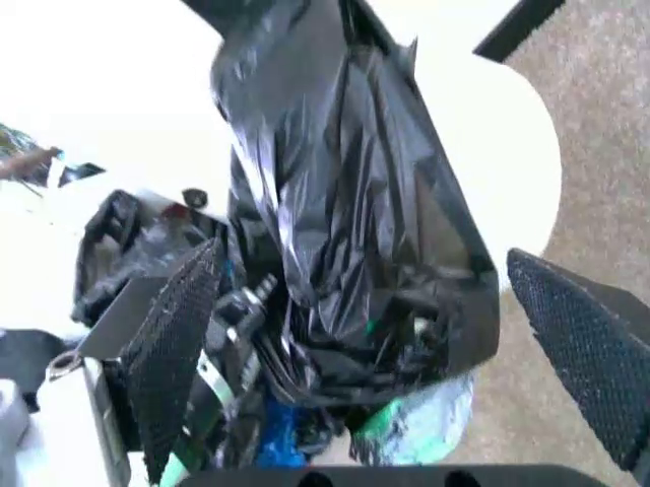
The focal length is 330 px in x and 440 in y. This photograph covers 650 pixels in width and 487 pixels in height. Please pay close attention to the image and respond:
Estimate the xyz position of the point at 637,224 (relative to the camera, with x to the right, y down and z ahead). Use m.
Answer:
(0.358, -0.018, 0.365)

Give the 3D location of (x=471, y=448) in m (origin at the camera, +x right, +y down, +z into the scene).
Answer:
(0.212, 0.213, 0.455)

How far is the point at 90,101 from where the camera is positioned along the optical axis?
2.048 ft

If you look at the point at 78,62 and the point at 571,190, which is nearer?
the point at 571,190

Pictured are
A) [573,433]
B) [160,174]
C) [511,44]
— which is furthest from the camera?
[160,174]

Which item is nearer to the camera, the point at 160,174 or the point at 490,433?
the point at 490,433

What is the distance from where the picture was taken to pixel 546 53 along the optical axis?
50.3cm

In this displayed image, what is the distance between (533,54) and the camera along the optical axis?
1.712 feet

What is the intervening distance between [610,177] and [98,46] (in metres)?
0.771

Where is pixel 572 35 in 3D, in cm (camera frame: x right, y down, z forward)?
(37.1, -23.3, 47.7)

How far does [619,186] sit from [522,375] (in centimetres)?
20.7

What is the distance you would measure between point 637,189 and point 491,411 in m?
0.265

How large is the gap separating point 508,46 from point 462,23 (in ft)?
0.289

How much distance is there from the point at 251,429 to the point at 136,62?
0.557 metres

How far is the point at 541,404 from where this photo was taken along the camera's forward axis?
39.6 centimetres

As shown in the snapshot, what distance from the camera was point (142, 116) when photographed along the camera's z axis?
0.651m

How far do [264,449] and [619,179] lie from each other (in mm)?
691

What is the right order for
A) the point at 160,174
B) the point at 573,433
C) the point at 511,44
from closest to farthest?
the point at 573,433, the point at 511,44, the point at 160,174

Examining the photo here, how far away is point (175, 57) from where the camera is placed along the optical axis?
22.29 inches

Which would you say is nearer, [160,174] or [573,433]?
[573,433]

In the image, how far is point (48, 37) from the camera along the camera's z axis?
538mm

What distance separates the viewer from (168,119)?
0.657m

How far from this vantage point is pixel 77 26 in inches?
20.74
